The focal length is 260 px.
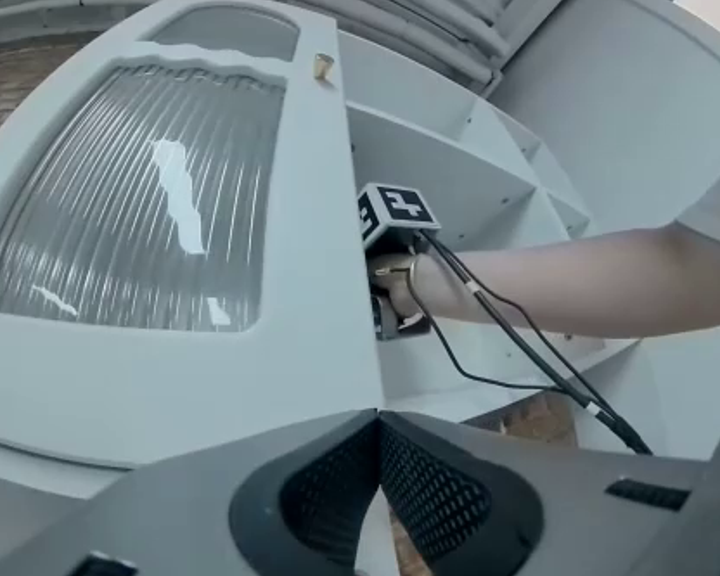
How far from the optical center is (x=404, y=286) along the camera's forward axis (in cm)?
25.5

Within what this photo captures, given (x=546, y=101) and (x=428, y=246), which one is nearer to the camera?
(x=428, y=246)

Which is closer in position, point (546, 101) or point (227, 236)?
point (227, 236)

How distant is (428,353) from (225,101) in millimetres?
464

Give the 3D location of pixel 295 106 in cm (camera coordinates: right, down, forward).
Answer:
(-5.9, -15.6, 19.6)

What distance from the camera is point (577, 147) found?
767 millimetres

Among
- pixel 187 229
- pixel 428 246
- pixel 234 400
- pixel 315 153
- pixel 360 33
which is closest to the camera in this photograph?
pixel 234 400

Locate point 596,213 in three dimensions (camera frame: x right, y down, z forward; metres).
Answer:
(0.870, -0.271, 0.728)

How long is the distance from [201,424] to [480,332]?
21.52 inches

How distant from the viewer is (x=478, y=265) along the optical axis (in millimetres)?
213

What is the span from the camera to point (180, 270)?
12.2 centimetres

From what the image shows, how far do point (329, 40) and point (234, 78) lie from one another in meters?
0.204

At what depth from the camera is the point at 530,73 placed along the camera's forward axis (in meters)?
0.909

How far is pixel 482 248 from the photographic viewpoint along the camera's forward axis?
21.18 inches

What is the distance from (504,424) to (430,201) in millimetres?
560

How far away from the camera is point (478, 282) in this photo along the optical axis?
0.680 ft

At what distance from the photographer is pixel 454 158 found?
33.9 centimetres

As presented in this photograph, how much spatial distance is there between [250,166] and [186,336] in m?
0.117

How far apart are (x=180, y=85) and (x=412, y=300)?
0.296 meters

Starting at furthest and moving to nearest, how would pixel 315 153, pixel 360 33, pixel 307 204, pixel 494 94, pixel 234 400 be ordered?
pixel 494 94, pixel 360 33, pixel 315 153, pixel 307 204, pixel 234 400

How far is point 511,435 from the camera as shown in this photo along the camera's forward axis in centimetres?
54.7

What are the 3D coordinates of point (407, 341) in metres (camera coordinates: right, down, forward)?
(0.084, 0.097, 0.457)
